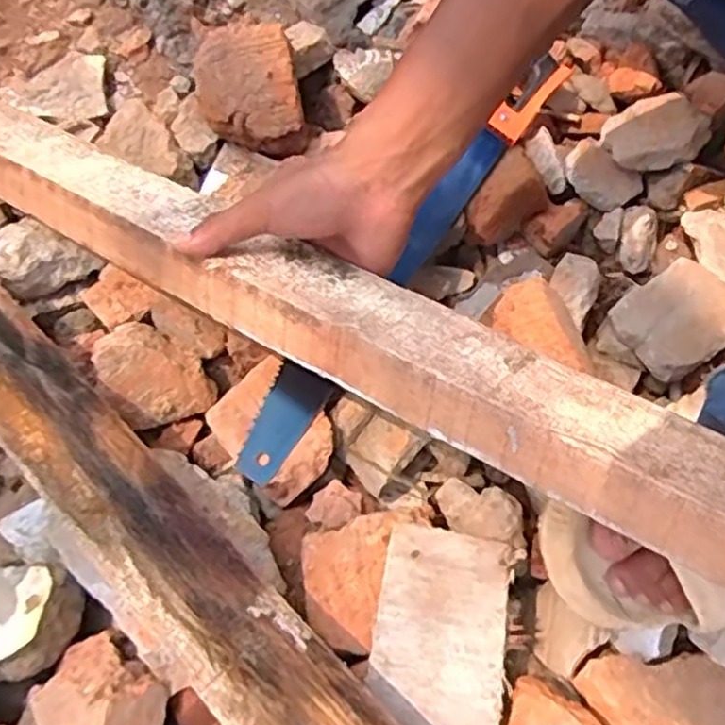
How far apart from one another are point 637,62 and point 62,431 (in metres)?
0.550

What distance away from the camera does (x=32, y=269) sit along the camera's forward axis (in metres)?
0.557

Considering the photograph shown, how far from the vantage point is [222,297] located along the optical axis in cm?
43.2

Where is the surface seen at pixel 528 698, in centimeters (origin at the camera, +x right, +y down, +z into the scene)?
(9.8, 19.0, 43.0)

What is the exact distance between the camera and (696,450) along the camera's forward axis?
32.6 cm

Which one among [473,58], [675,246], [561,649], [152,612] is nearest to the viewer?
[473,58]

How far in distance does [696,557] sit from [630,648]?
180mm

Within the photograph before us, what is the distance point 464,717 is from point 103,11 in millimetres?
684

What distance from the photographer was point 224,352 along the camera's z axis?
1.812 feet

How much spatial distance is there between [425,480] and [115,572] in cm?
21.5

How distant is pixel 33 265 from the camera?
0.556 m

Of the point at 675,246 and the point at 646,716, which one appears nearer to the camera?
the point at 646,716

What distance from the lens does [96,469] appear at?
0.448 meters

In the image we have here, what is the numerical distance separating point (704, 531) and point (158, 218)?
0.357 meters

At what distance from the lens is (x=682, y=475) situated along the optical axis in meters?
0.312

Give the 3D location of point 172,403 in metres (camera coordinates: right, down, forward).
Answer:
(-0.131, 0.025, 0.528)

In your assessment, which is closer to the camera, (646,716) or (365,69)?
(646,716)

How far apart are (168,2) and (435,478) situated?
1.718 feet

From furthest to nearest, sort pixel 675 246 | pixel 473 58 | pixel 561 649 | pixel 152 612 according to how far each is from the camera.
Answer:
pixel 675 246, pixel 561 649, pixel 152 612, pixel 473 58

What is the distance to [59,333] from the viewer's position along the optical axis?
57.1cm

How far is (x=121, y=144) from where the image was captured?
0.599 m

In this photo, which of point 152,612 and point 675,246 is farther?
point 675,246

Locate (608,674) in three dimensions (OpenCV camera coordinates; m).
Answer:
(0.152, 0.188, 0.450)
